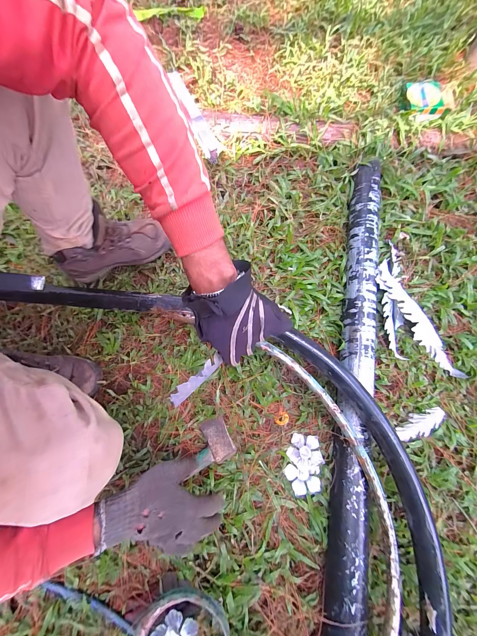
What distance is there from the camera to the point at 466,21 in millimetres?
877

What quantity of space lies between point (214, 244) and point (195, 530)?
17.33 inches

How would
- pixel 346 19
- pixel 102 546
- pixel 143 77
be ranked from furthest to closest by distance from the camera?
pixel 346 19 > pixel 102 546 > pixel 143 77

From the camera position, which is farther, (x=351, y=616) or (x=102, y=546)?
(x=351, y=616)

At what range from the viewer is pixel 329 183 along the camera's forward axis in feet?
2.428

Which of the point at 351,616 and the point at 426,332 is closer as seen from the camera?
the point at 351,616

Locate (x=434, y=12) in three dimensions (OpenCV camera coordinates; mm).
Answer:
(707, -1100, 905)

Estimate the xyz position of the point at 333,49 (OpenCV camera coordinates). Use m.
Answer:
(0.326, -0.921, 0.862)

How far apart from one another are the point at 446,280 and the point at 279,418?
1.880ft

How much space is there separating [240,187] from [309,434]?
0.704 meters

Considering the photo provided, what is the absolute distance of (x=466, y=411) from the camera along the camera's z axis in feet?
1.874

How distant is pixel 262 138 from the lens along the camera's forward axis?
76.3 cm

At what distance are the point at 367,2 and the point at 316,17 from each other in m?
0.197

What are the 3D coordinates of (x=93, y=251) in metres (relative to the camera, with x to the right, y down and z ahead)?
(-0.313, -0.144, 0.539)

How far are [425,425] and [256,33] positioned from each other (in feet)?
4.531

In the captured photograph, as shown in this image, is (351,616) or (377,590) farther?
(377,590)

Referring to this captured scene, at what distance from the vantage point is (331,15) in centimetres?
90.3

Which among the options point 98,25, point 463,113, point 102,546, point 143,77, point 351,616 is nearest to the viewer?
point 98,25

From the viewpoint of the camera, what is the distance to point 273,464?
0.549 metres

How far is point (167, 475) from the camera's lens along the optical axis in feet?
1.243

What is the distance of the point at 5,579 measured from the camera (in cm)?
27.7

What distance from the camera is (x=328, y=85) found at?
0.837 meters

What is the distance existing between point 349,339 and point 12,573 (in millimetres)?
642
